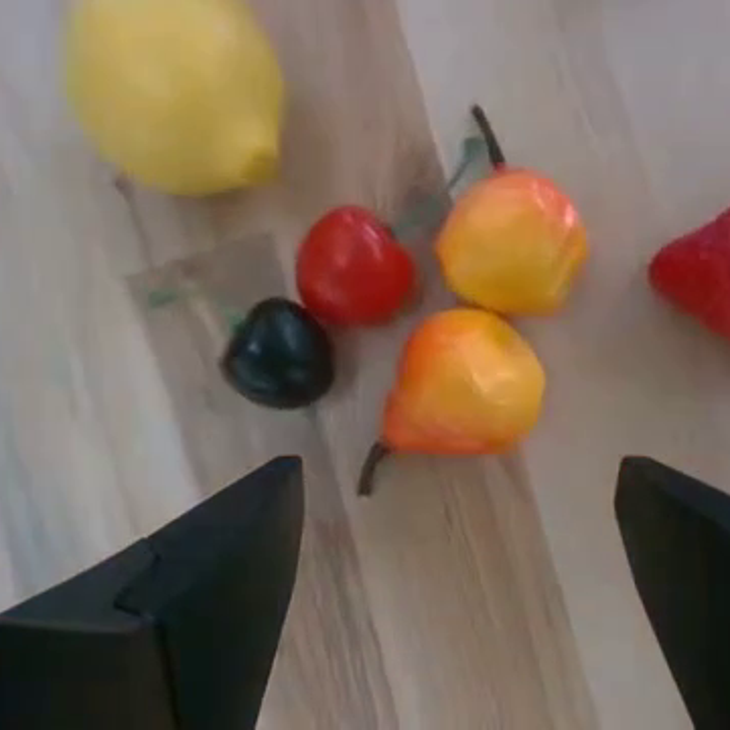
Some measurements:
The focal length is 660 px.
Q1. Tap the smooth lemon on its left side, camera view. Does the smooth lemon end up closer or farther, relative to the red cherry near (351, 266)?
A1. closer

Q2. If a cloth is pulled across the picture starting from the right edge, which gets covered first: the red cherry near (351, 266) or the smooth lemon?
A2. the red cherry

